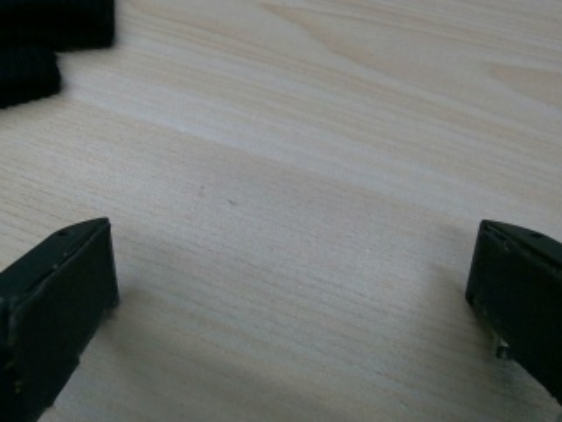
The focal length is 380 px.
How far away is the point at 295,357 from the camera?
0.310 ft

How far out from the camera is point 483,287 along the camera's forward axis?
0.280 ft

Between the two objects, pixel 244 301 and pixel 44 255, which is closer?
pixel 44 255

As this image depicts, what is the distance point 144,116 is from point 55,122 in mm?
30

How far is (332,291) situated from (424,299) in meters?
0.02

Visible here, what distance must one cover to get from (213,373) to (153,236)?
4.1 cm

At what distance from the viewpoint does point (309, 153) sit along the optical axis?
123 mm

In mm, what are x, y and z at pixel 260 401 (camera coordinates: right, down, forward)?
(-5, 45, 90)

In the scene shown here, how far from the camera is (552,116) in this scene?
137 mm

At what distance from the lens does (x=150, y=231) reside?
0.353 ft

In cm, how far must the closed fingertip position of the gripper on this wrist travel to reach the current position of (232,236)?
1.6

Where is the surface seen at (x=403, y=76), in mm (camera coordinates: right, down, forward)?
(44, -49, 142)

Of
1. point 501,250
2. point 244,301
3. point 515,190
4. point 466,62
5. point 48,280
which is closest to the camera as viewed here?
point 48,280

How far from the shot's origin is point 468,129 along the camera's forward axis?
5.20 inches

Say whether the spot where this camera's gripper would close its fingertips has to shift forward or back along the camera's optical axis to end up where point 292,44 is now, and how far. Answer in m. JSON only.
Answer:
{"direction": "forward", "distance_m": 0.034}

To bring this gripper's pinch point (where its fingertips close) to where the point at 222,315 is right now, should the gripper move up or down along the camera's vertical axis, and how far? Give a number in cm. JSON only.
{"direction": "down", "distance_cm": 2.1}

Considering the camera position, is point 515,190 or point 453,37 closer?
point 515,190

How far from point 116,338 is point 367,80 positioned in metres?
0.12

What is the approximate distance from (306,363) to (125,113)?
3.85 inches

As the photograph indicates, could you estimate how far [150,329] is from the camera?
95 mm

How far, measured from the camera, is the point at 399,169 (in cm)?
12.3

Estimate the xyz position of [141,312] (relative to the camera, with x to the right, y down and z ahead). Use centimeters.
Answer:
(-3.6, 2.6, 9.7)

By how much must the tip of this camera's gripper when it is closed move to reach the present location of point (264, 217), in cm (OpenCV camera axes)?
(-0.7, -0.5, -0.1)

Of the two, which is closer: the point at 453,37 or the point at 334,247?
the point at 334,247

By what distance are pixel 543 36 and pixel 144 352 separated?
18.3 centimetres

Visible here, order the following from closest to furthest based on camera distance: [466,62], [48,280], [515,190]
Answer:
[48,280], [515,190], [466,62]

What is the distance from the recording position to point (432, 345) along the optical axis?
98 millimetres
